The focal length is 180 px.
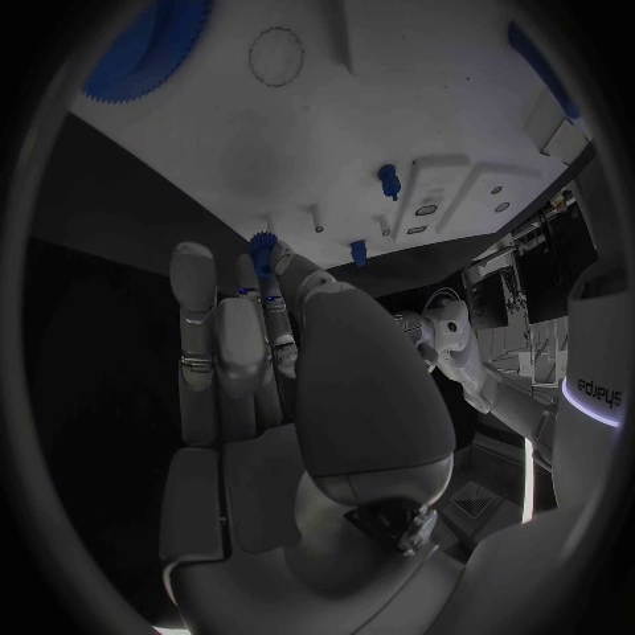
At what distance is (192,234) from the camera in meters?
0.140

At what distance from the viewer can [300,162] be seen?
99 mm

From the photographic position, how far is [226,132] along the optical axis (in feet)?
0.223

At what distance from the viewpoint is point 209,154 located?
0.246 ft

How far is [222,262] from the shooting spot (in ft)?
0.674

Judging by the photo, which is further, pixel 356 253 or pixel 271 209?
pixel 356 253

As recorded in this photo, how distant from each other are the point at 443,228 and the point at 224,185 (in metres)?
0.245

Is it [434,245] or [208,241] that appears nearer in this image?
[208,241]

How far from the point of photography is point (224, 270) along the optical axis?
22.4cm

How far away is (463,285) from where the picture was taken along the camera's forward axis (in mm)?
1173

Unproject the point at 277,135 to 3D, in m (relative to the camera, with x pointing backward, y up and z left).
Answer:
(-0.078, 0.081, 0.020)

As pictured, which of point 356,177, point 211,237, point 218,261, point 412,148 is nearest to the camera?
point 412,148

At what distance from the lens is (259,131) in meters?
0.073

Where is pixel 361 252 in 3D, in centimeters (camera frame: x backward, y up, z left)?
(-21.1, 6.4, -6.0)

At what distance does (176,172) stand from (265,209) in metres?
0.073

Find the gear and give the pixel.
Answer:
(147,45)

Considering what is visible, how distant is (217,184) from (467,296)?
172.6 cm

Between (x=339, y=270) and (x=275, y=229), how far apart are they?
0.171 metres
